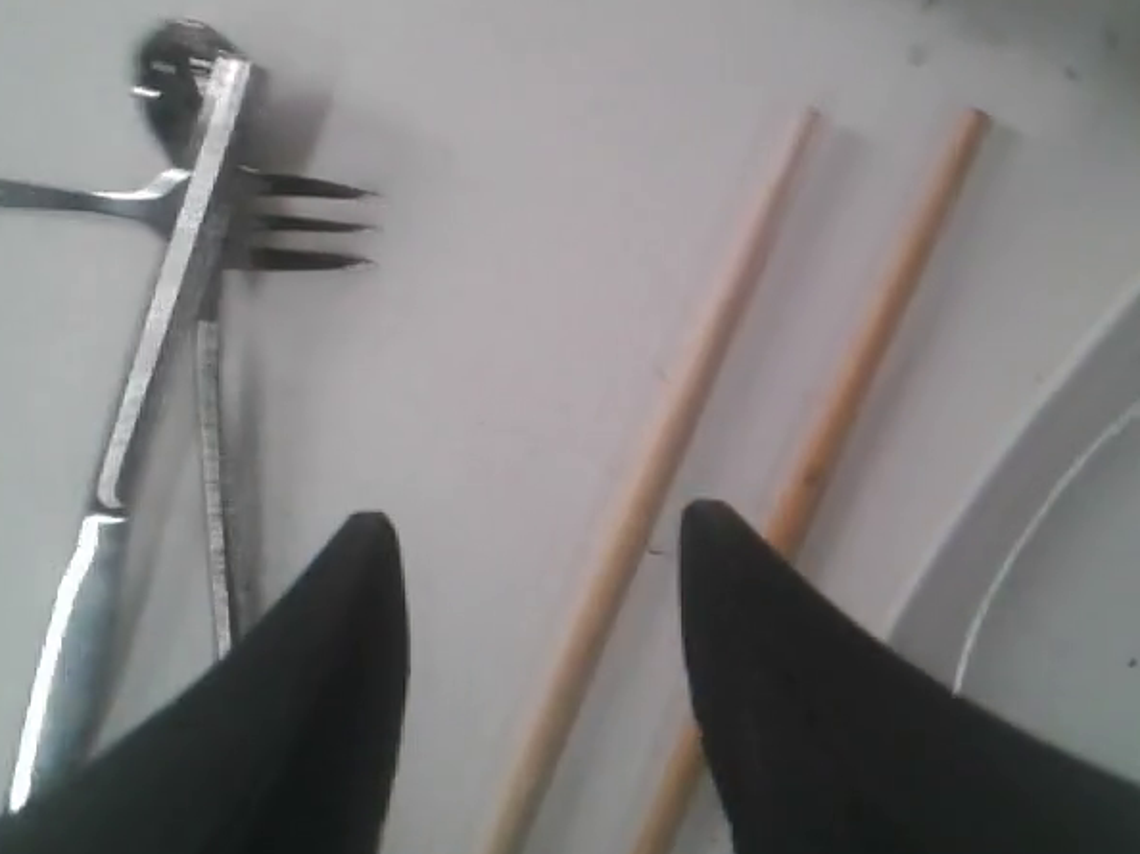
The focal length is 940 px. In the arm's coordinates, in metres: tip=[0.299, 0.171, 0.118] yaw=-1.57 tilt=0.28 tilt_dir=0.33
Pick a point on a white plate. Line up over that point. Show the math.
White plate: pixel (1021, 613)
Spot straight below the gripper: (554, 477)
Error right in the image ~ 0.110 m
Error up in the image ~ -0.028 m
Image right, in the arm's axes = (cos(yaw), sin(yaw)) = (cos(-1.57), sin(-1.57)) = (0.001, -1.000)
Image up, in the arm's axes = (-sin(yaw), cos(yaw)) = (1.000, 0.001)
Move = error right * image right + error up * image up = 0.110 * (0.001, -1.000) + (-0.028) * (1.000, 0.001) = (-0.028, -0.110) m
Target = tip + move = (0.299, 0.171) + (-0.028, -0.110) = (0.271, 0.061) m
Distance to move = sqrt((-0.028)**2 + (-0.110)**2) = 0.114 m
Lined up before the move (within 0.02 m)? 0.114 >= 0.02, so no
